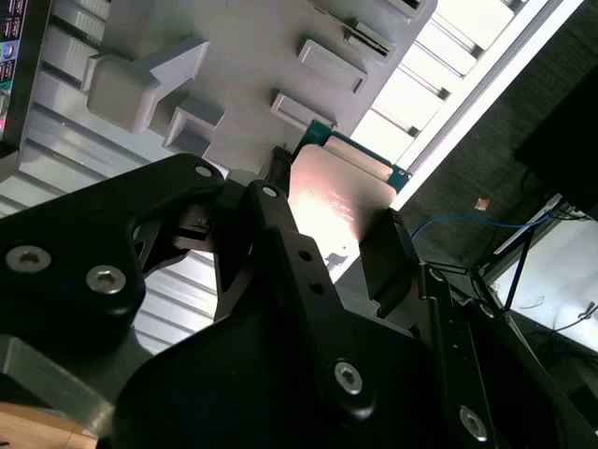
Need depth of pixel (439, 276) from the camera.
119 millimetres
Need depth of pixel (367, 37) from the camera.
269 millimetres
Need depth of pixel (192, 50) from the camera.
267 millimetres
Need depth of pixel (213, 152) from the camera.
345 millimetres
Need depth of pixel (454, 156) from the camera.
1251 millimetres
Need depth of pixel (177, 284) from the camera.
441 millimetres
